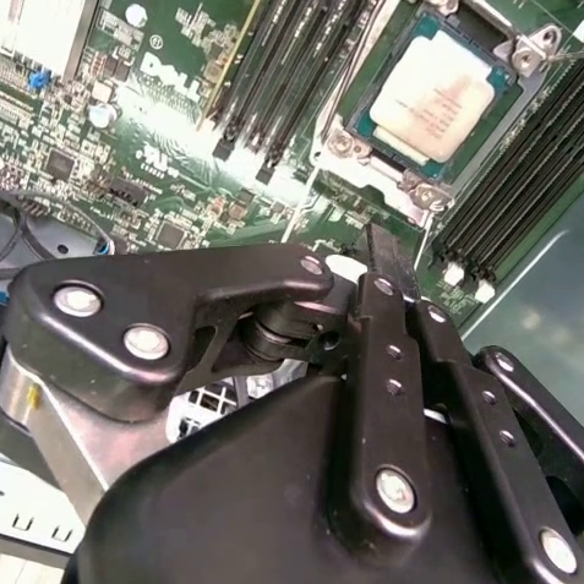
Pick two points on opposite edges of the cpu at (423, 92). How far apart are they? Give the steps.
Actual size: about 4.3 cm
Edge pixels: (392, 71), (472, 126)
Apparent size = sqrt((472 - 392)^2 + (126 - 71)^2) = 97 px
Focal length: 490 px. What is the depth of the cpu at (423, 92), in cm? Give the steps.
Distance = focal length * actual size / apparent size = 490 * 4.3 / 97 = 21.7 cm
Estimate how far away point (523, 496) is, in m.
0.07
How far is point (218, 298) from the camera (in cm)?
9.0
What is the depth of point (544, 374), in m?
0.21
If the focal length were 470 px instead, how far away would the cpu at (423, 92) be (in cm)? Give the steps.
Distance = focal length * actual size / apparent size = 470 * 4.3 / 97 = 20.8 cm
